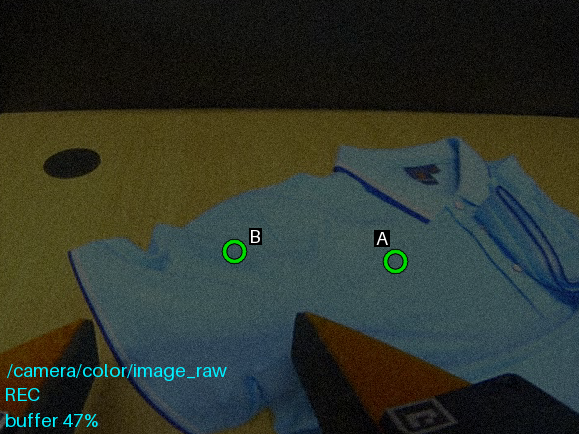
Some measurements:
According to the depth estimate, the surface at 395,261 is 26.1cm from the camera.
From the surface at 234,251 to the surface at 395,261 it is 10.8cm.
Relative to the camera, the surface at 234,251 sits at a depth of 24.8cm.
